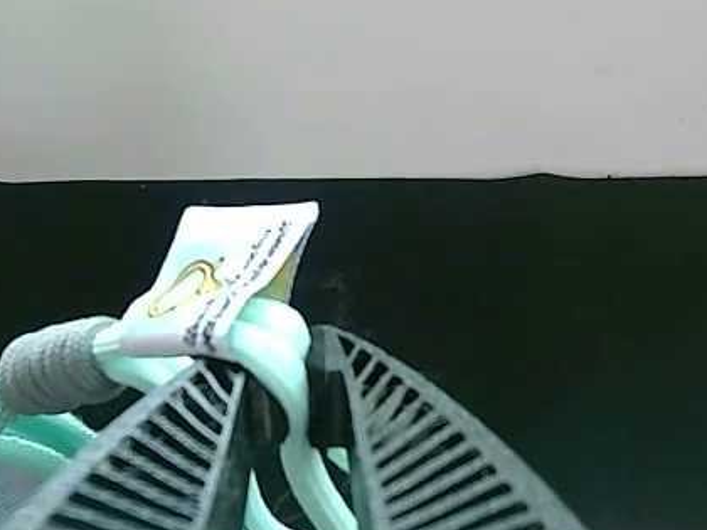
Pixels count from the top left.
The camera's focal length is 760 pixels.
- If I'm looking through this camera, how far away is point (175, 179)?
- Roughly 550 mm.
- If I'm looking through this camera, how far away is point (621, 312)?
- Roughly 452 mm.
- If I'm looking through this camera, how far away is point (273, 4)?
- Roughly 436 mm.
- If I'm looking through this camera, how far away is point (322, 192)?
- Roughly 530 mm.
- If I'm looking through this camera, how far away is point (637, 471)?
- Roughly 392 mm.
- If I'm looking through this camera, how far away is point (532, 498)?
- Roughly 92 mm.
